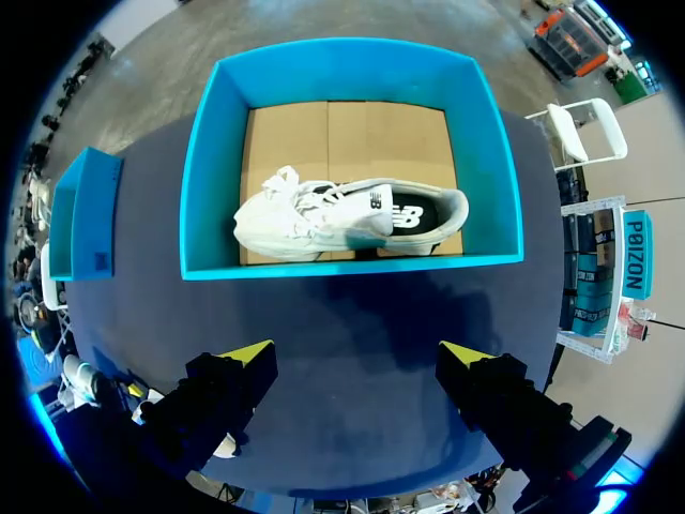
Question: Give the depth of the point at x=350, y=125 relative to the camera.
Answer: 31.9 cm or so.

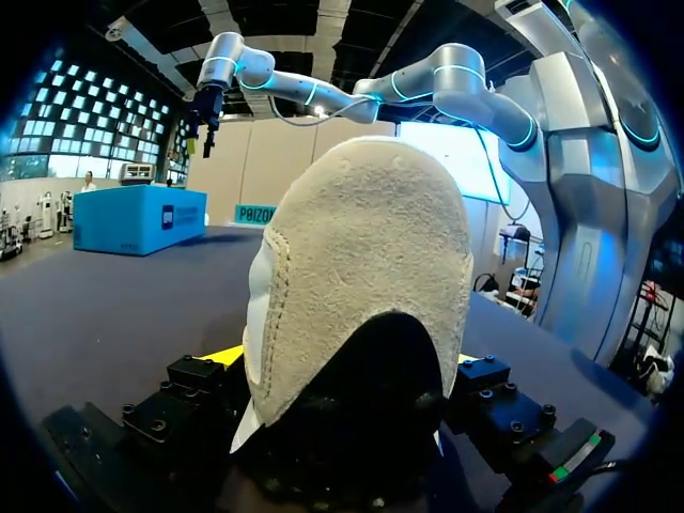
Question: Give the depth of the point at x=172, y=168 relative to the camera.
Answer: 394.9 cm or so.

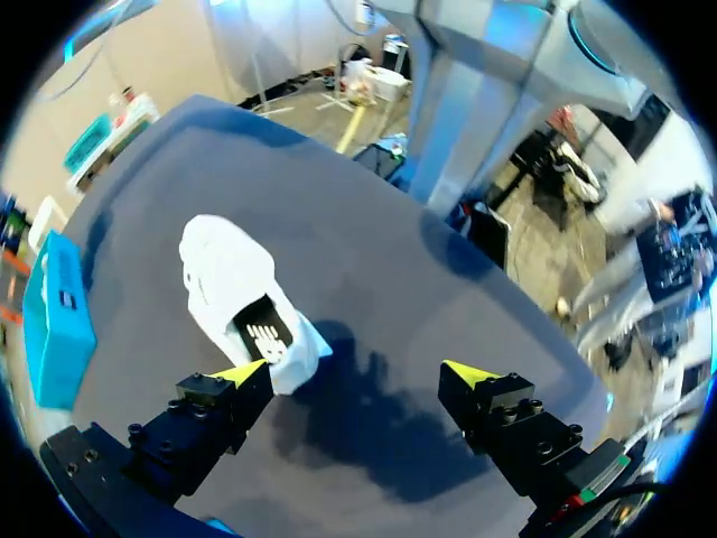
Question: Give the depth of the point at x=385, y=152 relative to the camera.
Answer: 103.2 cm or so.

